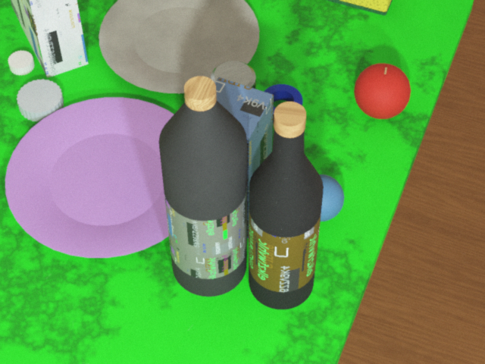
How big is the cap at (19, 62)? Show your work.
True size ≈ 3.4 cm
Edges: (8, 62), (33, 62)
Size in the image = 33 - 8 = 25 px
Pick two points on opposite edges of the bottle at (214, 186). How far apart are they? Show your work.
True size ≈ 8.5 cm
Edges: (164, 186), (246, 186)
Size in the image = 246 - 164 = 82 px
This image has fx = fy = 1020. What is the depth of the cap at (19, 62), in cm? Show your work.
Distance = focal length · true size / size in the image = 1020 · 3.4 / 25 = 138.7 cm
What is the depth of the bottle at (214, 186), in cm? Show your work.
Distance = focal length · true size / size in the image = 1020 · 8.5 / 82 = 105.7 cm
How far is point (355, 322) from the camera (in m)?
2.083
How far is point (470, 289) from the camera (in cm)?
212.9
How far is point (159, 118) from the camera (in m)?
1.322
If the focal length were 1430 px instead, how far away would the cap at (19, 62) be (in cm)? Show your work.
Distance = focal length · true size / size in the image = 1430 · 3.4 / 25 = 194.5 cm
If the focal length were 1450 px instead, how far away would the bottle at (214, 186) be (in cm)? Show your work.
Distance = focal length · true size / size in the image = 1450 · 8.5 / 82 = 150.3 cm
